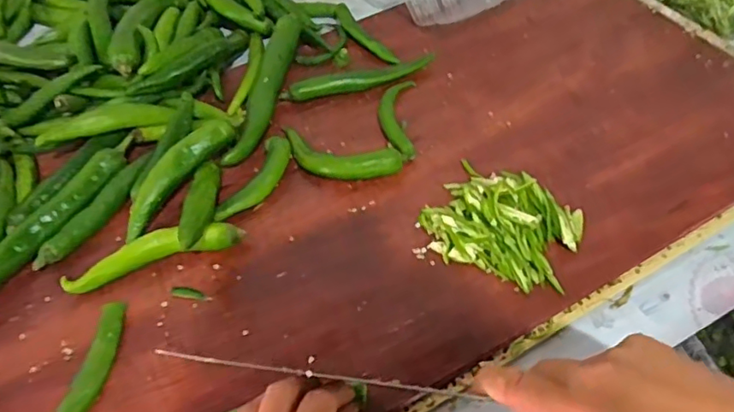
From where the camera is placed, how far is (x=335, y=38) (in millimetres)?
591

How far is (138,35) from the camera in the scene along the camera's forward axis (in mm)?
547

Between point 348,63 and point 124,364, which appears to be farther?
point 348,63

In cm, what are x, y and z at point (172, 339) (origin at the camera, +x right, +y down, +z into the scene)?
(-13.7, 9.4, 39.4)

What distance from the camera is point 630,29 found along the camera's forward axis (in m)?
0.56

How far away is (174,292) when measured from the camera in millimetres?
418

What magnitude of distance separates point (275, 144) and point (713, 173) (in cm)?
36.3

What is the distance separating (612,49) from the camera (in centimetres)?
54.8

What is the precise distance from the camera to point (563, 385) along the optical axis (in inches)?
11.31

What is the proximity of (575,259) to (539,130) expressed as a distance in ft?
0.43

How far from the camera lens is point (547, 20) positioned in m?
0.58

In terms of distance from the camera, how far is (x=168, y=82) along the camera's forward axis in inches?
21.15

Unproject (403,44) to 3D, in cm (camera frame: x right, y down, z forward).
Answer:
(3.7, -16.6, 57.3)

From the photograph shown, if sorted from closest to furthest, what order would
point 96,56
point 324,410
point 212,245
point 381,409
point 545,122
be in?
point 324,410 < point 381,409 < point 212,245 < point 545,122 < point 96,56

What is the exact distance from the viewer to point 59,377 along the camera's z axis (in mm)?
381

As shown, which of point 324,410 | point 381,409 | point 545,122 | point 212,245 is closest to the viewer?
point 324,410

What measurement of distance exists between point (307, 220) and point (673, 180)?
0.30 metres

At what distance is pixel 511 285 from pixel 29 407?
33.8 centimetres

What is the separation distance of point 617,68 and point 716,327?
0.71m

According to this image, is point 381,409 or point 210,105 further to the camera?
point 210,105

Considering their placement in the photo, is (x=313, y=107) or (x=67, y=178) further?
(x=313, y=107)

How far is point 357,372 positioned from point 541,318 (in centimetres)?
13.6

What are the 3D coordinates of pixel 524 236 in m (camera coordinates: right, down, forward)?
(0.118, 0.023, 0.421)
